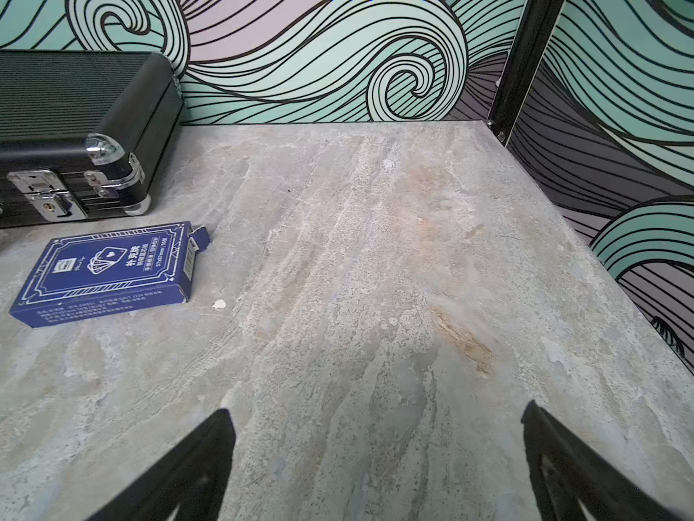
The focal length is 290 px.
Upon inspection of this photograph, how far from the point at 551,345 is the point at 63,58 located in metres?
0.51

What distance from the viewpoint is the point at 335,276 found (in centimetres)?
23.3

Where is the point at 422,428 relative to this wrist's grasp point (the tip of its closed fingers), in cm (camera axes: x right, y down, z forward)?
(3.6, 4.1, 7.2)

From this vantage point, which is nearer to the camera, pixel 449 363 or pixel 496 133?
pixel 449 363

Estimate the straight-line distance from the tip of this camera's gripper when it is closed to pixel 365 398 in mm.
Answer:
86

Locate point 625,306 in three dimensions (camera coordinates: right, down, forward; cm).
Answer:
(23.1, 3.5, 22.3)

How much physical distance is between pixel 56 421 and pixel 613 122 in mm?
503

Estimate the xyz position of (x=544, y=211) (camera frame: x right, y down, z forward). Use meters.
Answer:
(0.209, -0.048, 0.291)

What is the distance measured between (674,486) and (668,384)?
6.6 centimetres

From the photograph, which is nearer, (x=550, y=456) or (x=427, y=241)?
(x=550, y=456)

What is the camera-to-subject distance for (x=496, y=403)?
176mm

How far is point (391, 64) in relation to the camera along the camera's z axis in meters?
0.40

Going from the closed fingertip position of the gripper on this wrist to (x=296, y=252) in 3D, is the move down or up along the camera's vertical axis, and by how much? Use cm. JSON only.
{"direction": "up", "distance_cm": 5.6}

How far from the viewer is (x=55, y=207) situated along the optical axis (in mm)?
247

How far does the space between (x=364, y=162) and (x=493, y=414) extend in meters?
0.26

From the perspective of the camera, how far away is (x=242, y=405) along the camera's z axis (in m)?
0.17

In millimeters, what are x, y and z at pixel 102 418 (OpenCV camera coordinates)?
(-130, 79, 169)

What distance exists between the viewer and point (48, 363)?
18.8 centimetres

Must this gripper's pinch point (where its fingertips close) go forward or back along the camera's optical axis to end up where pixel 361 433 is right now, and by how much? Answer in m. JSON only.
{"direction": "forward", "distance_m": 0.070}

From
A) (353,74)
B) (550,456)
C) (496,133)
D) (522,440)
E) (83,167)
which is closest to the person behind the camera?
(550,456)

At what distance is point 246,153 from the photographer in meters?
0.34

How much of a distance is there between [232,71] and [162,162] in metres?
0.15

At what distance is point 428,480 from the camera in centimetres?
15.2

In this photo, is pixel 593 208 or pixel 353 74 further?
pixel 353 74

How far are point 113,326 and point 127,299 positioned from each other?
18 millimetres

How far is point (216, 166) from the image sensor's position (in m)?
0.32

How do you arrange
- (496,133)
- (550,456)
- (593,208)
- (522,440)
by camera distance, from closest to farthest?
(550,456)
(522,440)
(593,208)
(496,133)
